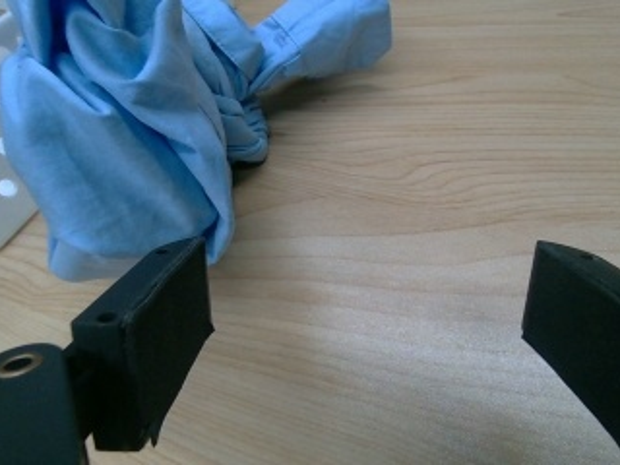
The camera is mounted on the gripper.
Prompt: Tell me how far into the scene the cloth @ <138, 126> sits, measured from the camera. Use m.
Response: approx. 0.108 meters

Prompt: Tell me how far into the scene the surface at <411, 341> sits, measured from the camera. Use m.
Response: approx. 0.143 meters

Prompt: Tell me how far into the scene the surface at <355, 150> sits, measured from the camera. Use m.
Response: approx. 0.210 meters

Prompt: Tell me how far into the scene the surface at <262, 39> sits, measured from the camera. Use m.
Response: approx. 0.225 meters

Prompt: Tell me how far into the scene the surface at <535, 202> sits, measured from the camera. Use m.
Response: approx. 0.165 meters

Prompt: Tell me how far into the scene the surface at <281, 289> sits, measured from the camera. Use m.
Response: approx. 0.170 meters

